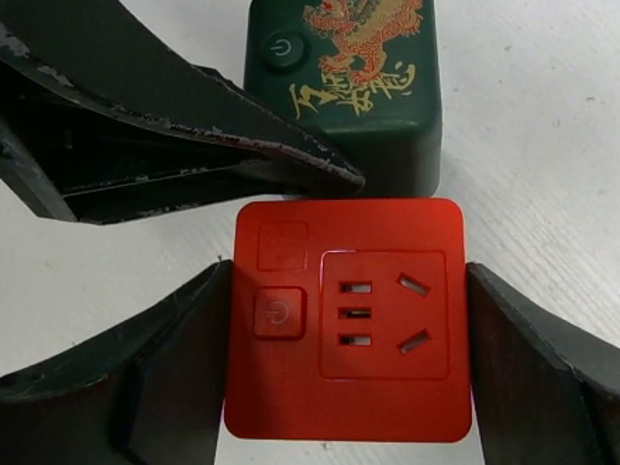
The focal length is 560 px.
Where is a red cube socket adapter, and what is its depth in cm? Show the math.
Position in the image: (348, 350)
Edges: (347, 200), (347, 440)
Size in the image = 440 - 200 = 240 px
Real size ≈ 5.7 cm
Distance = focal length × real size / size in the image = 560 × 5.7 / 240 = 13.3 cm
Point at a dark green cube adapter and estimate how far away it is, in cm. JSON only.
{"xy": [341, 52], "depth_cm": 15.5}
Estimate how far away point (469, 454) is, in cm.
24.1
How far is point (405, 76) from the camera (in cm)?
14.9
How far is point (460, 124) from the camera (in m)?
0.259
